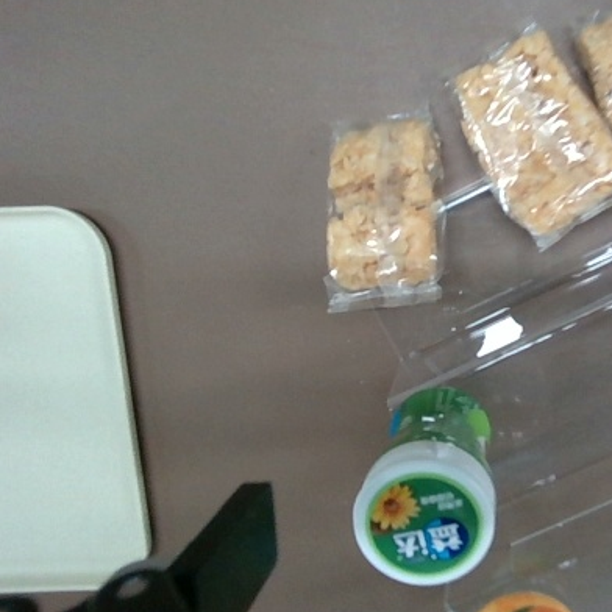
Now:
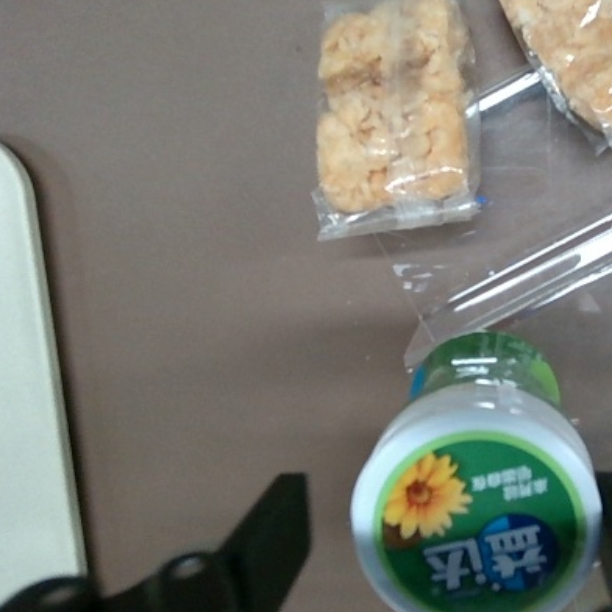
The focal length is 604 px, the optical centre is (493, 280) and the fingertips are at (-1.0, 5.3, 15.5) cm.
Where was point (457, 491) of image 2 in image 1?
[412, 504]
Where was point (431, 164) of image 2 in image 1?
[409, 262]
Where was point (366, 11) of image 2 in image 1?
[363, 132]
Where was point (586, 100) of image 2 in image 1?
[521, 215]
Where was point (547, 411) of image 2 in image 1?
[467, 459]
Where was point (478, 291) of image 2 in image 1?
[444, 343]
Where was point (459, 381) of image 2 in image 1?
[417, 437]
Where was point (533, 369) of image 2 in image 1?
[470, 417]
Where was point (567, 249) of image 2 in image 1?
[508, 315]
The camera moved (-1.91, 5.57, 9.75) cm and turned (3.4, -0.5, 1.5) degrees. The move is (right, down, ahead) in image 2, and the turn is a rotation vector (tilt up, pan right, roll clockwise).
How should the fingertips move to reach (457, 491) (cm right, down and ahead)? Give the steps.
Match in image 1: (412, 504)
Lens distortion: small
With the camera's turn undone = (412, 504) rotated by (-3.4, 0.5, -1.5) degrees = (422, 548)
Parallax in y = 548 - 491 = 57 px
Pixels from centre = 548 - 280 = 268 px
Depth = (focal length * move down - pixels from centre * move ahead) / parallax = (604 * 5.57 - 268 * 9.75) / 57 = (3364.28 - 2613) / 57 = 751.28 / 57 = 13.2 cm
Right of the camera = (x - centre x) * depth / focal length = (457 - 493) * 13.2 / 604 = -0.8 cm
Down from the camera = (y - centre y) * depth / focal length = (491 - 280) * 13.2 / 604 = 4.6 cm
From the fingertips = (right, down, depth) - fingertips = (-0.8, 4.6, 13.2) - (-1.0, 5.3, 15.5) = (0.2, -0.7, -2.3) cm
Would the fingertips close on that exact spot? yes
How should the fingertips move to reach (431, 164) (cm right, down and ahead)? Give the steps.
Match in image 1: (409, 262)
Lens distortion: small
With the camera's turn undone = (409, 262) rotated by (-3.4, 0.5, -1.5) degrees = (414, 300)
Parallax in y = 300 - 164 = 136 px
Pixels from centre = 300 - 280 = 20 px
Depth = (focal length * move down - pixels from centre * move ahead) / parallax = (604 * 5.57 - 20 * 9.75) / 136 = (3364.28 - 195) / 136 = 3169.28 / 136 = 23.3 cm
Right of the camera = (x - centre x) * depth / focal length = (431 - 493) * 23.3 / 604 = -2.4 cm
Down from the camera = (y - centre y) * depth / focal length = (164 - 280) * 23.3 / 604 = -4.5 cm
From the fingertips = (right, down, depth) - fingertips = (-2.4, -4.5, 23.3) - (-1.0, 5.3, 15.5) = (-1.4, -9.8, 7.8) cm
Would the fingertips close on that exact spot? no
